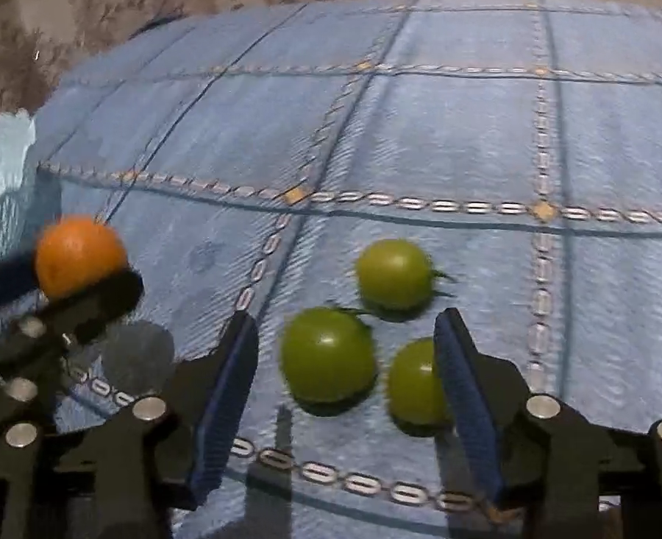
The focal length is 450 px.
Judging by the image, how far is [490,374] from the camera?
9.1 centimetres

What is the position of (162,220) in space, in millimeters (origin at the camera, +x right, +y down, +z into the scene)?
(-97, -26, 246)

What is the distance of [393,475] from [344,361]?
44 millimetres

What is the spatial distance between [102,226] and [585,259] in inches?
7.54

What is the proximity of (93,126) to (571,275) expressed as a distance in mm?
369

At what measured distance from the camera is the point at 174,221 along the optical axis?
24.2cm

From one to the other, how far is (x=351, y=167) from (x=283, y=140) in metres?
0.054

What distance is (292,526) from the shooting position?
13.8 centimetres

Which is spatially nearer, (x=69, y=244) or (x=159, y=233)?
(x=69, y=244)

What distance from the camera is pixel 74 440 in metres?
0.073

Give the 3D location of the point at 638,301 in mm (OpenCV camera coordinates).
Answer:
(121, 17, 151)

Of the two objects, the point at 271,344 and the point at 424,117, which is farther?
the point at 424,117

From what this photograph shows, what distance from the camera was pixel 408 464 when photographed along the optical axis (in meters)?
0.144

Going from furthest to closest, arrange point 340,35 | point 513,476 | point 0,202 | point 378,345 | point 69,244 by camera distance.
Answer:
point 340,35
point 0,202
point 378,345
point 69,244
point 513,476

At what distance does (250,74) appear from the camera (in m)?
0.326

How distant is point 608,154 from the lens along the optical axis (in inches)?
7.76

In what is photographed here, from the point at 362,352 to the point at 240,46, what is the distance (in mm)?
328

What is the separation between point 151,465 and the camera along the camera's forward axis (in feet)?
0.227

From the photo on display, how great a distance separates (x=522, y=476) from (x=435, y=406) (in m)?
0.071

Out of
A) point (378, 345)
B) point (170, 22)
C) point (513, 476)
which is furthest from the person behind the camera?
point (170, 22)

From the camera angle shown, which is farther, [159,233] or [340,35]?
[340,35]

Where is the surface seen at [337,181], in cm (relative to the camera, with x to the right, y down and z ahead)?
(0.3, -4.6, 23.4)

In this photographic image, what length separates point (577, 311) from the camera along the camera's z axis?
158 mm
